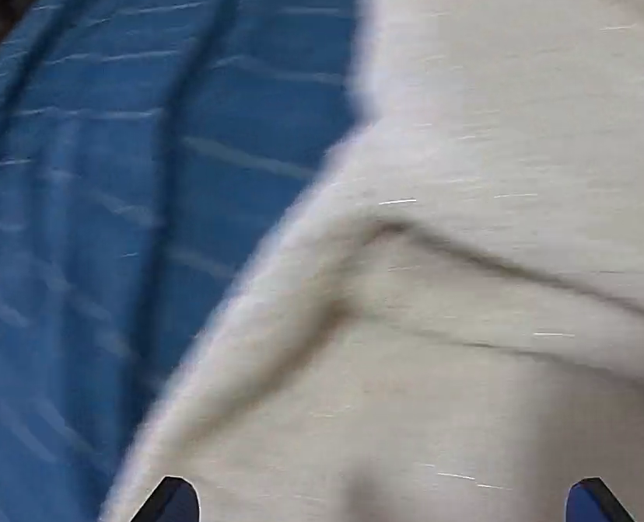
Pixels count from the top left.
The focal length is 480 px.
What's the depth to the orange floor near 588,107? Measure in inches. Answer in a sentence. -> I can't tell, because I don't see any orange floor.
Answer this for the image: pixel 310,506 closer to the camera than pixel 330,335? -> yes
Point to a large cream fleece garment, then give the depth in inches. -> 570,299, 6.4 inches
For this image, determine the depth of the blue striped bedspread near 79,191. Measure in inches. Answer in a sentence. -> Along the camera's viewing axis, the blue striped bedspread near 79,191 is 11.9 inches out.
need distance pixel 29,130 to pixel 238,394
Measure in inches. Answer in a sentence. -> Pixel 238,394 lies at a distance from pixel 29,130 of about 14.1 inches.
